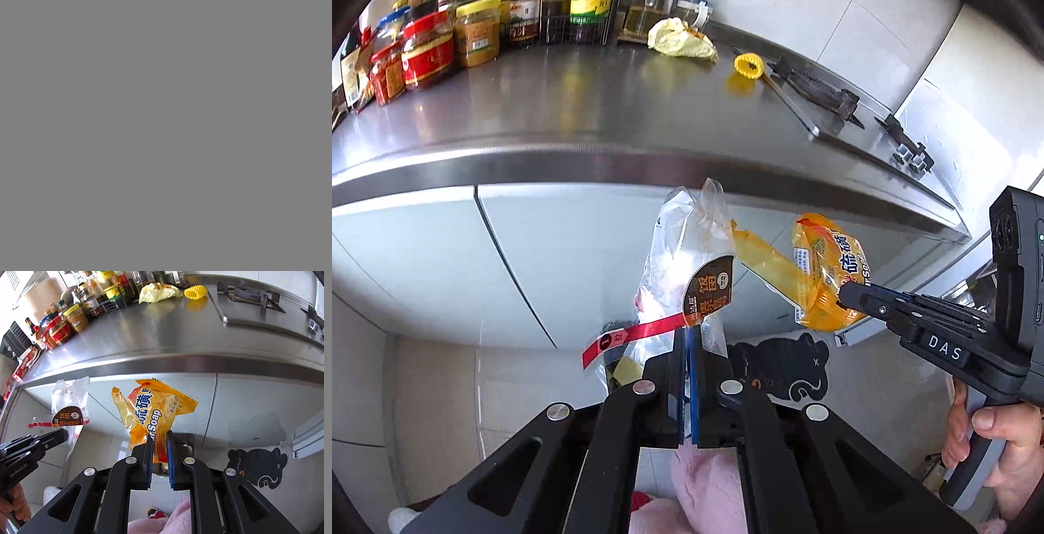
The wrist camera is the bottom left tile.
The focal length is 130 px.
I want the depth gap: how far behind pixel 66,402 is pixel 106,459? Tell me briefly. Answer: Pixel 106,459 is farther by 80.4 centimetres.
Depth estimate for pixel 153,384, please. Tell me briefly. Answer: Roughly 13.6 centimetres.
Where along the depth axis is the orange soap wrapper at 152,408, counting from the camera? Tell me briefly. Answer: Estimated at 11.6 centimetres.
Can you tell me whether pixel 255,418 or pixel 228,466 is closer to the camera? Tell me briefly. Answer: Going with pixel 255,418.
